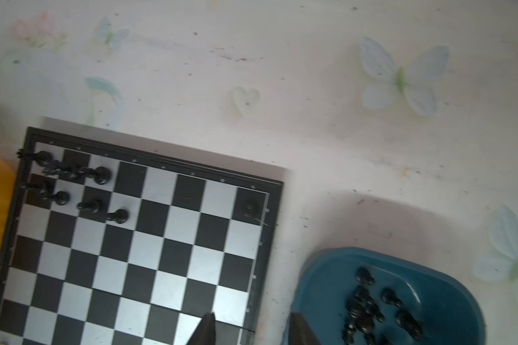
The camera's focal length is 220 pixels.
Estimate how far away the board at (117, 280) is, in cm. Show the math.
Actual span ≈ 31.5 cm
Edge pixels: (0, 255), (257, 310)
Apparent span = √((257 − 0)² + (310 − 255)²) = 263 px
Distance from the camera = focal length × actual span ÷ apparent span = 220 × 31.5 ÷ 263 = 26.3 cm
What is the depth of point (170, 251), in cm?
25.3
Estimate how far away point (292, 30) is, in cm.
27.7
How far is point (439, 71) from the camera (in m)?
0.265
